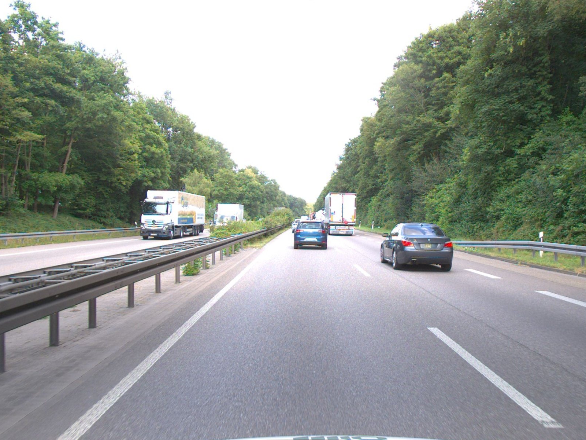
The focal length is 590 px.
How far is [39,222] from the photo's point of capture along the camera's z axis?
4635 centimetres

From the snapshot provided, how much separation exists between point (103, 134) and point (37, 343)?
52414mm

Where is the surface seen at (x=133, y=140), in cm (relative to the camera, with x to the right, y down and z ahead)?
(-1657, -785, 6181)

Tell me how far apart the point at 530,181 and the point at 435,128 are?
24.8 m

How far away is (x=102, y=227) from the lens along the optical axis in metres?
59.3

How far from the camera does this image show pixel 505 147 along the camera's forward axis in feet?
135

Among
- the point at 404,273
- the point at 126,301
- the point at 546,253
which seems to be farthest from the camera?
the point at 546,253

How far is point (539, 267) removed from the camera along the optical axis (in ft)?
66.7

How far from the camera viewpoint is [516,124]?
41.1 metres

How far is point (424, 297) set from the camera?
11726 millimetres

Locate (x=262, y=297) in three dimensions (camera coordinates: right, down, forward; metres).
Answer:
(-0.60, 1.45, 11.63)

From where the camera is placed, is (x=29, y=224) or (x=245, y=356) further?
(x=29, y=224)

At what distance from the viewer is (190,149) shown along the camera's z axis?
77.3 metres

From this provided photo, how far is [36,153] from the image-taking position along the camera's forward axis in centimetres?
4835

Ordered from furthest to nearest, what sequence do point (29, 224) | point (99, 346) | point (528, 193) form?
point (29, 224), point (528, 193), point (99, 346)

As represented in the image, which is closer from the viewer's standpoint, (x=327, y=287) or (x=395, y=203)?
(x=327, y=287)

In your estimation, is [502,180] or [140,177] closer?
[502,180]

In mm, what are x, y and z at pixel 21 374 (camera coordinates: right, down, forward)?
(-2689, 1459, 5945)

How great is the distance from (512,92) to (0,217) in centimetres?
3493

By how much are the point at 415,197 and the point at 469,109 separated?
63.3 feet

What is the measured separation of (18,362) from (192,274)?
10.0 meters

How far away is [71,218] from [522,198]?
3837cm

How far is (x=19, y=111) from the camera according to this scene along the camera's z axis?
39003 millimetres
